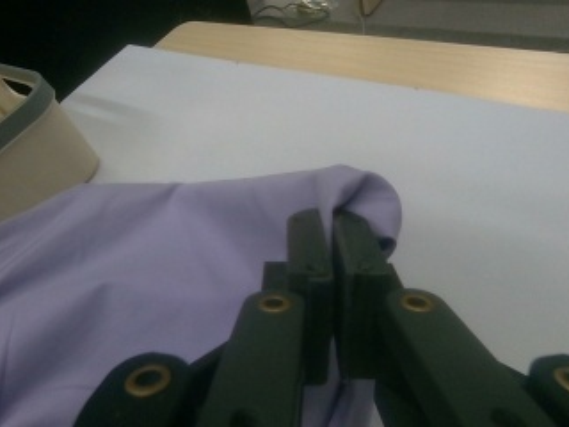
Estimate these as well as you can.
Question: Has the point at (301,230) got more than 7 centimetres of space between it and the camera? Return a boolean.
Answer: true

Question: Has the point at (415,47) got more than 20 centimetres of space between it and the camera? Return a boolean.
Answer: true

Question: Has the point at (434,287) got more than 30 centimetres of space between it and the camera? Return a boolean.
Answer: false

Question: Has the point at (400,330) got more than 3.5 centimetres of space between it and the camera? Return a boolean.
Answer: true

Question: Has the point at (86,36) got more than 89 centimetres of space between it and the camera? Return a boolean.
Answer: true

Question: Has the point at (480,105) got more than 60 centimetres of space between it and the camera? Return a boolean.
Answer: false

